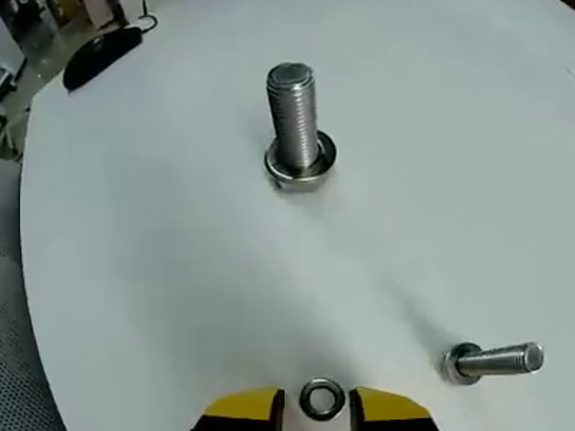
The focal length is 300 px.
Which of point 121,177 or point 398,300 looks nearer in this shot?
point 398,300

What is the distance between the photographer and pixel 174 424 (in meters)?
0.11

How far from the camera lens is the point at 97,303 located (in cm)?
14.6

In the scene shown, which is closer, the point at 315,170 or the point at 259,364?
the point at 259,364

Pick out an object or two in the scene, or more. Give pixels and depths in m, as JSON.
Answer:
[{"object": "small stud", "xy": [490, 361], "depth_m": 0.078}, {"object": "washer", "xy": [321, 398], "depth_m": 0.112}]

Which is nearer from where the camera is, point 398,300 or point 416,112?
point 398,300

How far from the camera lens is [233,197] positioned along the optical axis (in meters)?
0.17

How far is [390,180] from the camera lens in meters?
0.16

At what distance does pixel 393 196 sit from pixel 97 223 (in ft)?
0.60

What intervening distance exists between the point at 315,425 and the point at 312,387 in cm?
1.8

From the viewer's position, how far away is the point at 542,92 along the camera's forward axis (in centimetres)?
19.5

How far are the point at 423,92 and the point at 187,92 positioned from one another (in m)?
0.18

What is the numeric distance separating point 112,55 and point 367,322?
0.38 m

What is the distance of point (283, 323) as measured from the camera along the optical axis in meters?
0.13

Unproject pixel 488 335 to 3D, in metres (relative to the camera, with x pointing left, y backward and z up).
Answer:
(-0.096, -0.114, -0.055)

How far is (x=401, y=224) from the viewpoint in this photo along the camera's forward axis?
0.480 feet

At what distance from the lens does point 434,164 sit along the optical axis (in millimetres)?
162

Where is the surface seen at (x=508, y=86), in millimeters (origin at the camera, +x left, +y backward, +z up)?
(-187, -197, 122)
